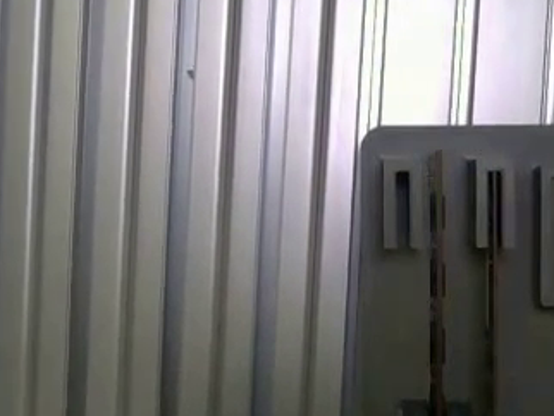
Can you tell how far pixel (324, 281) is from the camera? 28.8 centimeters
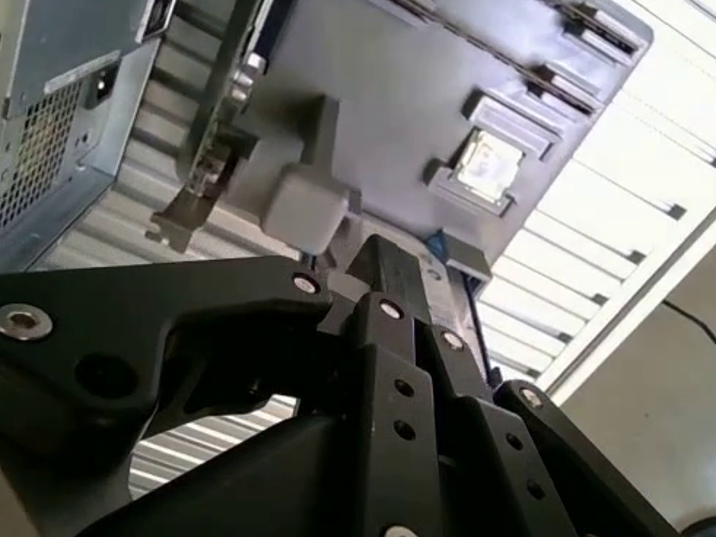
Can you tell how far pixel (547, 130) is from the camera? 34.3 centimeters
